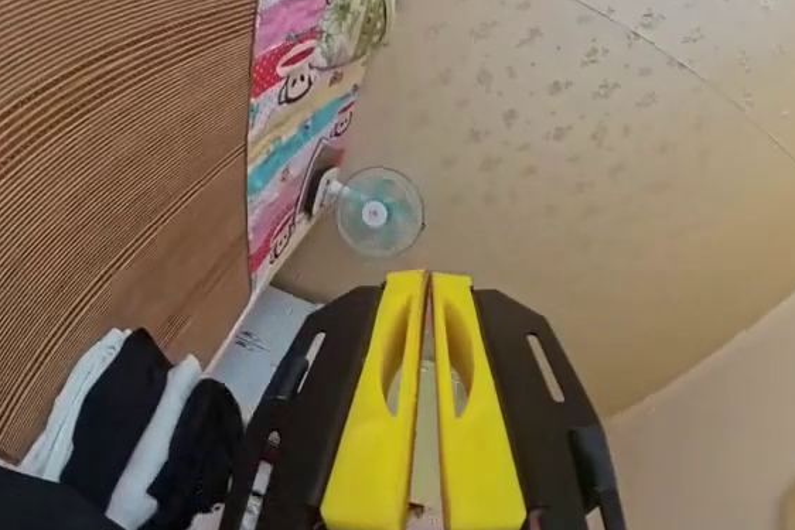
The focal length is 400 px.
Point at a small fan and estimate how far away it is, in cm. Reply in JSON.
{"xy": [379, 211], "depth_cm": 137.6}
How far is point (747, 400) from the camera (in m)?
1.615
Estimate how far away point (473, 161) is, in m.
1.458
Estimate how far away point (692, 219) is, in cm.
138.9
